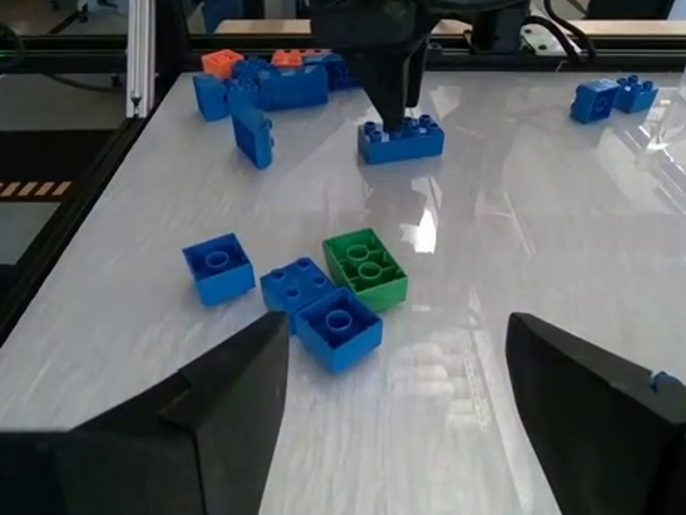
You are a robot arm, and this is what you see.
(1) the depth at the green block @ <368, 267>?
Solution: 0.270 meters
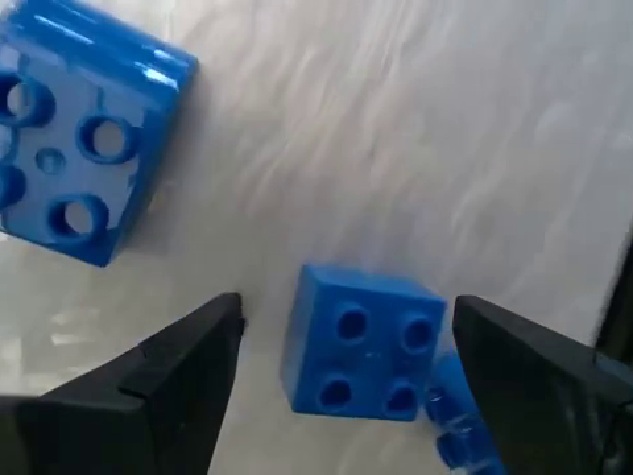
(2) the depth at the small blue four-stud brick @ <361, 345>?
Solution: 0.094 meters
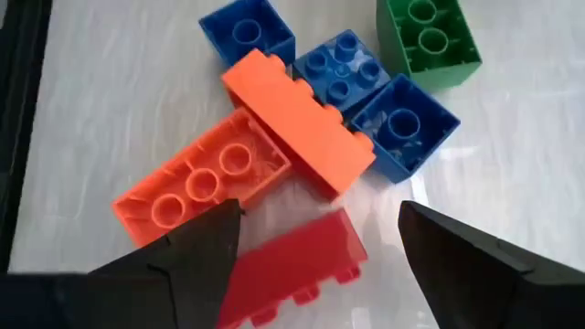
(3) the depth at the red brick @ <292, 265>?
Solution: 0.098 meters
